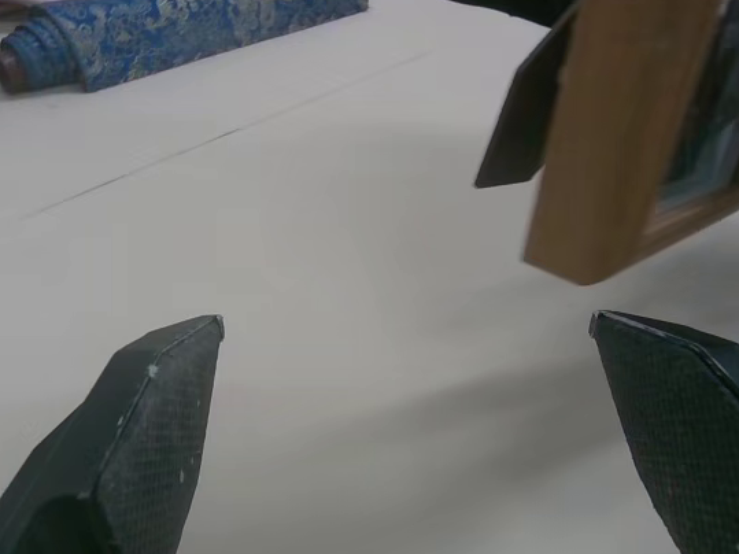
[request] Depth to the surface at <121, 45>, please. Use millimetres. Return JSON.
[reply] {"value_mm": 389}
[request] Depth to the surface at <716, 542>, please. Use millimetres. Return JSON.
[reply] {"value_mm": 69}
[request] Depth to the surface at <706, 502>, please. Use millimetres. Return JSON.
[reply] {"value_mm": 71}
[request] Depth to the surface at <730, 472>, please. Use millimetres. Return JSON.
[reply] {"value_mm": 67}
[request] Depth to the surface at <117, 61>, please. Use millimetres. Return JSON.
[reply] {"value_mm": 390}
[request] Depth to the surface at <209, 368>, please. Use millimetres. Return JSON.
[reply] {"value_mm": 93}
